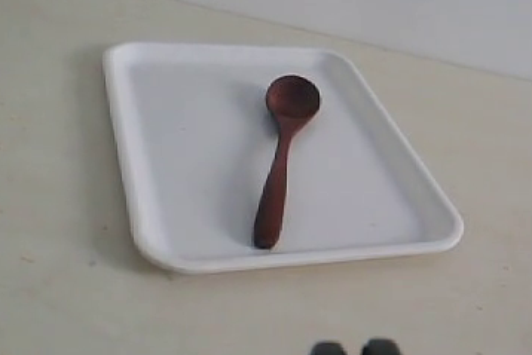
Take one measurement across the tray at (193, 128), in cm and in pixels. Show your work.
Real span ≈ 19.6 cm
Edges: (120, 161), (405, 138)
Span in the image = √((405 − 120)² + (161 − 138)²) = 286 px
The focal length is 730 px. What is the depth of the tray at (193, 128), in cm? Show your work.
Distance = focal length × real span / span in the image = 730 × 19.6 / 286 = 50.0 cm
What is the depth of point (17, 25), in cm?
56.5
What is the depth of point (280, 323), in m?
0.369
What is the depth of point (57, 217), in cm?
40.0
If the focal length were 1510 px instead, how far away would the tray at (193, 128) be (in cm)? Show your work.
Distance = focal length × real span / span in the image = 1510 × 19.6 / 286 = 103.5 cm
